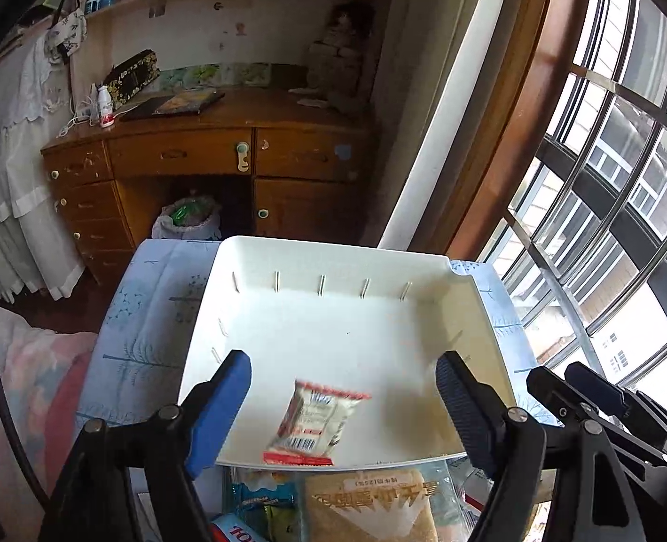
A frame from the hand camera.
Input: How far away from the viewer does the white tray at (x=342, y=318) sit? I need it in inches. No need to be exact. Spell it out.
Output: fourteen inches
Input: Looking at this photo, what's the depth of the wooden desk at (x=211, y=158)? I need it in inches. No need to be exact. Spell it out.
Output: twenty-five inches
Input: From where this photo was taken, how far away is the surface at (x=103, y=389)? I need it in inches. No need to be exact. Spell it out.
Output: nine inches
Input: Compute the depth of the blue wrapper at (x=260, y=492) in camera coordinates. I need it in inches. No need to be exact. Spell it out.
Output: eight inches
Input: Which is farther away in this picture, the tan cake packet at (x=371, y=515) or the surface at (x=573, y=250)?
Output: the surface at (x=573, y=250)
